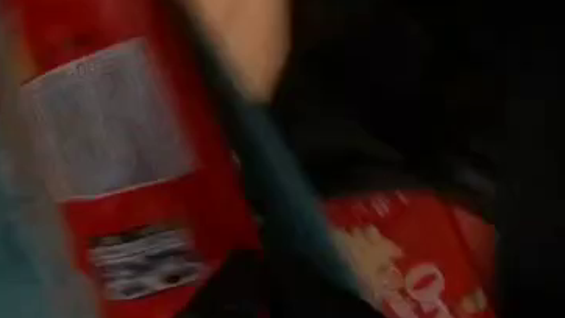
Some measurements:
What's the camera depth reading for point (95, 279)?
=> Roughly 10.7 cm
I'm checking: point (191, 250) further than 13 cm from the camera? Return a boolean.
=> False
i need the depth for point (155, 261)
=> Roughly 10.7 cm
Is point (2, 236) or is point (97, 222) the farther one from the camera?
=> Point (2, 236)
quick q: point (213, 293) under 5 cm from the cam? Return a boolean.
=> False
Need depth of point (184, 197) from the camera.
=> Roughly 10.7 cm
